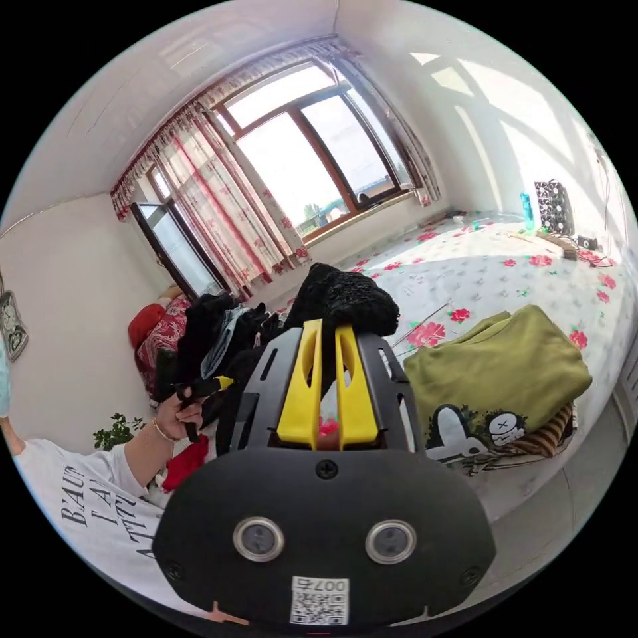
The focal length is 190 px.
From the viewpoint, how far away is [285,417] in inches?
2.53

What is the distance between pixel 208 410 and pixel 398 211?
2159 mm

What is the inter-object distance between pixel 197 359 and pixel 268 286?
1117 mm

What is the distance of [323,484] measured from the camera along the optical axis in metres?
0.04

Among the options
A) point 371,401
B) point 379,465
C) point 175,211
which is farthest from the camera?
point 175,211

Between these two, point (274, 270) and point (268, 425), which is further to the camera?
point (274, 270)

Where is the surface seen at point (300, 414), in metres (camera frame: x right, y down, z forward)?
(-0.007, 0.033, 0.065)

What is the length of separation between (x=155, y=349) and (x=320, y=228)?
162.6cm

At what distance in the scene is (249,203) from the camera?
1.30 meters

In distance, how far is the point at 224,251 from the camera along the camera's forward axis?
1.49 m

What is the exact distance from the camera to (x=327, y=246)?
5.381 ft

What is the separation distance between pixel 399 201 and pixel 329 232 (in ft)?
2.52

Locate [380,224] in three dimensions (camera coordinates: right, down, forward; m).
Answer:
(0.593, -0.958, 1.581)

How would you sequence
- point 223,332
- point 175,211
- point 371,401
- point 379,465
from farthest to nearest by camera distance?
point 175,211, point 223,332, point 371,401, point 379,465

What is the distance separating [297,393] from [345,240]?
177.9 centimetres

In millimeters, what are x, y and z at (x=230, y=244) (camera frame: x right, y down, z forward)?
(-780, -718, 1461)

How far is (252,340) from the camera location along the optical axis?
2.315 feet

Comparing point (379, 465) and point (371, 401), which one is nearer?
point (379, 465)

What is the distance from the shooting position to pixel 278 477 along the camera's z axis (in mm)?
42

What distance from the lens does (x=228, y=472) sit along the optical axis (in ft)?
0.14

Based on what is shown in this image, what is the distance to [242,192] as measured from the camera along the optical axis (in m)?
1.26

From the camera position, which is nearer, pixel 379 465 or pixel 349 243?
pixel 379 465

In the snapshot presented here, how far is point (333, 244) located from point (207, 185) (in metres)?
1.30
